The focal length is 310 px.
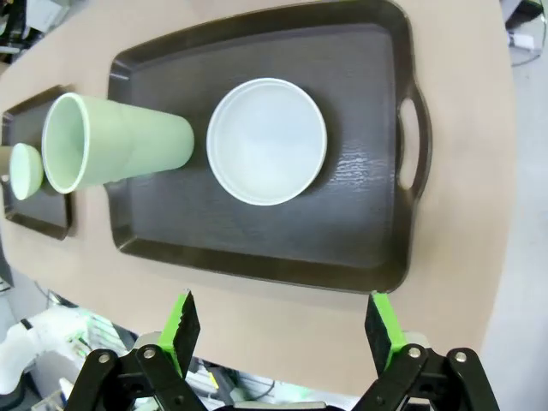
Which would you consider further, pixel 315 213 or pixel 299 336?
pixel 299 336

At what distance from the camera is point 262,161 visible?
322mm

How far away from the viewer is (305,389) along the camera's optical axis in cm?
53.3

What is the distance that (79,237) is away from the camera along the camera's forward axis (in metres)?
0.498

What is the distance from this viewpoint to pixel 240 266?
0.348m

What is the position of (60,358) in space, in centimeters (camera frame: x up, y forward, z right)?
(-160.4, 256.7, -235.6)

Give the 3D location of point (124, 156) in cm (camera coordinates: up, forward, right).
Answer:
(4.9, 25.2, -13.4)

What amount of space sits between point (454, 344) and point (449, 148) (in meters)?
0.214

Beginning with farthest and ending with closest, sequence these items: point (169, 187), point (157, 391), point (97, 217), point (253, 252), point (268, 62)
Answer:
point (97, 217), point (169, 187), point (253, 252), point (268, 62), point (157, 391)

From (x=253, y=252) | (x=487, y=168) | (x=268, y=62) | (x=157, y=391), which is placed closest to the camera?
(x=157, y=391)

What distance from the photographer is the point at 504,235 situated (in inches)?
10.01

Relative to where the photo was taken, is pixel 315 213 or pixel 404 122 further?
pixel 315 213

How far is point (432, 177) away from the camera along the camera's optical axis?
27.6cm

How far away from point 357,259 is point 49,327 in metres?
0.876

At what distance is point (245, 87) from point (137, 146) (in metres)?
0.114

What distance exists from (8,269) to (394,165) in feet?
13.753

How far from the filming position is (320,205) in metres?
0.319

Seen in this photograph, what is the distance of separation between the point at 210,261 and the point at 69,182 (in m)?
0.183

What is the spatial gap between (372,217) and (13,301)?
444.0 cm

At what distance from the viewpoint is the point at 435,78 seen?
0.257 metres

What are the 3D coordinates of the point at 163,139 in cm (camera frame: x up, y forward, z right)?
(7.5, 30.5, -11.6)

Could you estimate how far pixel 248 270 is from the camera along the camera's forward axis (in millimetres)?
341

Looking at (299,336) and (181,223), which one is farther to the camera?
(181,223)
